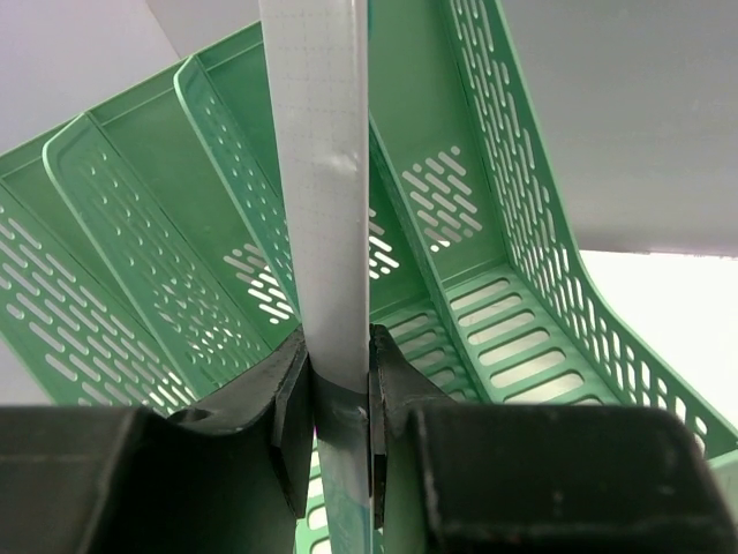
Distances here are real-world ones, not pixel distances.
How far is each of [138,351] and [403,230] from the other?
0.777 feet

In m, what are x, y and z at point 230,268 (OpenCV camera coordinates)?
(-0.109, -0.011, 0.379)

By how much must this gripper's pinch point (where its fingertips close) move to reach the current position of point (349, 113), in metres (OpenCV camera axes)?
(0.004, -0.046, -0.069)

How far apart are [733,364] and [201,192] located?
14.92 inches

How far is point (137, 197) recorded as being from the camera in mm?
311

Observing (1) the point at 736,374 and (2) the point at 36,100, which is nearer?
(1) the point at 736,374

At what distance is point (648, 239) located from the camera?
38.3 cm

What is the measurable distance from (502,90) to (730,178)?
0.195m

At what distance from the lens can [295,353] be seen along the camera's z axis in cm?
11.2

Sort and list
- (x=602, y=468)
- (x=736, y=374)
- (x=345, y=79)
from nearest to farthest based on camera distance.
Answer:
(x=602, y=468), (x=345, y=79), (x=736, y=374)

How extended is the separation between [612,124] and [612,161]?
0.032 metres

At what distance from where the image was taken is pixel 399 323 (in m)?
0.416

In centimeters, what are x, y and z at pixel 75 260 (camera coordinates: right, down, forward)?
(-21.8, -1.6, 34.3)

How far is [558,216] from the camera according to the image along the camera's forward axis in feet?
0.843

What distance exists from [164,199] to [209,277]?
0.071 metres

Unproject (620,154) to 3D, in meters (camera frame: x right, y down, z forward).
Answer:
(0.203, -0.099, 0.349)

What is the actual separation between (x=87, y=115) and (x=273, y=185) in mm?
128

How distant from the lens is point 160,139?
12.21 inches

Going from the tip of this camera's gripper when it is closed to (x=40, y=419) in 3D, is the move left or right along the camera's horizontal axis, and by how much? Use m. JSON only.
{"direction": "left", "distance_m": 0.019}

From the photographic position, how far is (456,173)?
358 millimetres

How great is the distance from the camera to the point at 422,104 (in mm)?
324

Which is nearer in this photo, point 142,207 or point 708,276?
point 142,207

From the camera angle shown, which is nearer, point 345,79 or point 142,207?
point 345,79

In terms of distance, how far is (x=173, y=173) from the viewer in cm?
32.5

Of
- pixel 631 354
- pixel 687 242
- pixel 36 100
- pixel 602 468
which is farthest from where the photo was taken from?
pixel 36 100

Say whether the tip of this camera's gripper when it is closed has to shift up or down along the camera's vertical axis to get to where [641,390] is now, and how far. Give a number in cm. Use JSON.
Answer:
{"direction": "down", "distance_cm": 4.5}

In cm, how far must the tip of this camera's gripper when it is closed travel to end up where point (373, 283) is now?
26.1
